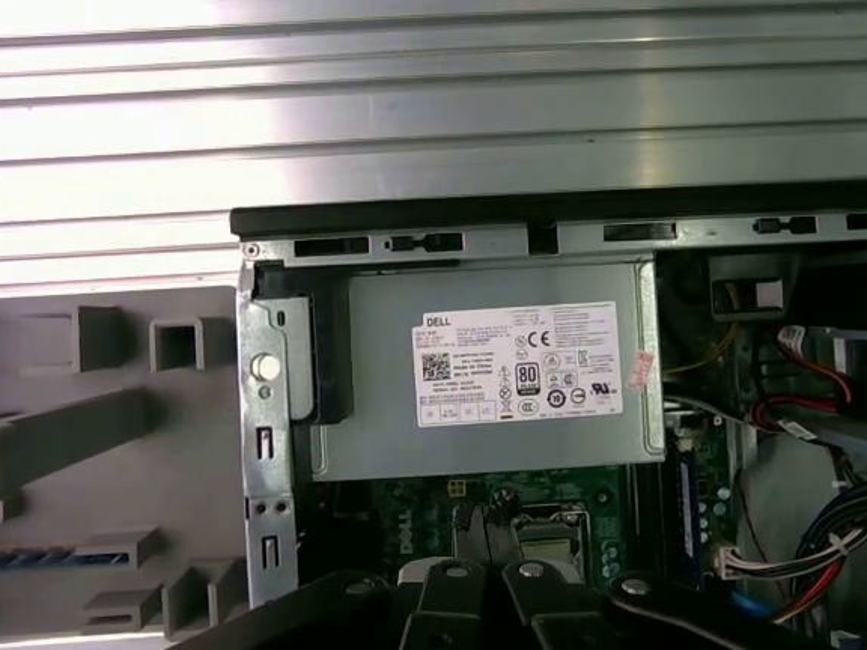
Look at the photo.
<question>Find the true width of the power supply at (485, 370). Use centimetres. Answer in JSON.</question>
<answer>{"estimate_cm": 7.8}</answer>
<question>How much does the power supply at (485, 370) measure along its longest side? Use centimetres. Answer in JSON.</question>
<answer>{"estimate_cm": 11.1}</answer>
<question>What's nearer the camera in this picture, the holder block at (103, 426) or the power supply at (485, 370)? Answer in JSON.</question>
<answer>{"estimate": "power supply"}</answer>
